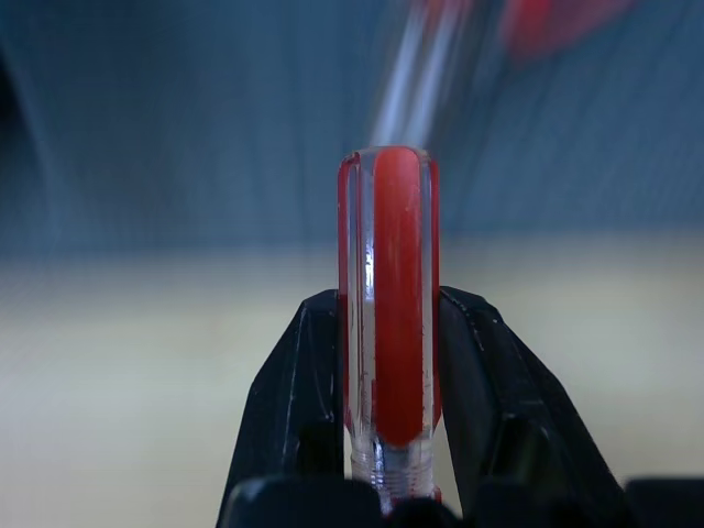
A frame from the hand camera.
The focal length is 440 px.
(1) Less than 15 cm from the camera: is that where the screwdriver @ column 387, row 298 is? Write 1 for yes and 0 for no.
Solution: 1
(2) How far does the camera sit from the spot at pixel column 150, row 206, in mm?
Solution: 262 mm
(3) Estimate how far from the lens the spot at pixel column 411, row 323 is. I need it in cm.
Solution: 9.2 cm
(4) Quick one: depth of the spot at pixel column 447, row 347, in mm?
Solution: 91 mm
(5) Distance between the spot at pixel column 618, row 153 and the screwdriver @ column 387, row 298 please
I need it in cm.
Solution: 21.7 cm
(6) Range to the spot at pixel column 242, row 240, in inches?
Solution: 11.3 in
